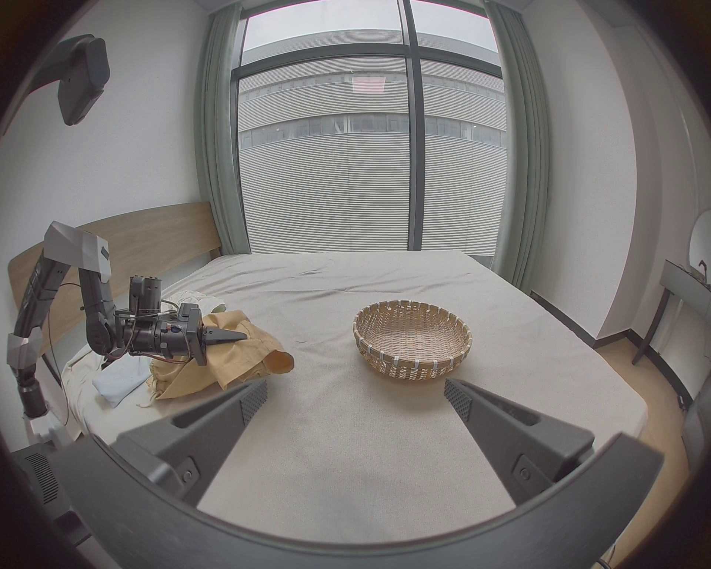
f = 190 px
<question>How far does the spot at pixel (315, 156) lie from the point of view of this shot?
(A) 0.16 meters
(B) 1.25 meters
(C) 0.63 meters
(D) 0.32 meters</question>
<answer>B</answer>
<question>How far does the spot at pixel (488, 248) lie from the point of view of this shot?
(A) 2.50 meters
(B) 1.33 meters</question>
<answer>B</answer>
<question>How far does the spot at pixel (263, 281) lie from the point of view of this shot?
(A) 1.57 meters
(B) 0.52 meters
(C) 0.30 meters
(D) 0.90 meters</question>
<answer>D</answer>
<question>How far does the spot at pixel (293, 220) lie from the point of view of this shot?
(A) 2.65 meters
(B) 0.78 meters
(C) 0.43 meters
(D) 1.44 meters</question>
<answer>D</answer>
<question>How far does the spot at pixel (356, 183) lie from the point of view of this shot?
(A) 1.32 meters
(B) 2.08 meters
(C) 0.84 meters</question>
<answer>A</answer>
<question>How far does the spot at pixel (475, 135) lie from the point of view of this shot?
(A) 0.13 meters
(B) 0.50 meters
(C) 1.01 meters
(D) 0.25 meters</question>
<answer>C</answer>
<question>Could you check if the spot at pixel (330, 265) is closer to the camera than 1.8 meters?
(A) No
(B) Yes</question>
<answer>B</answer>
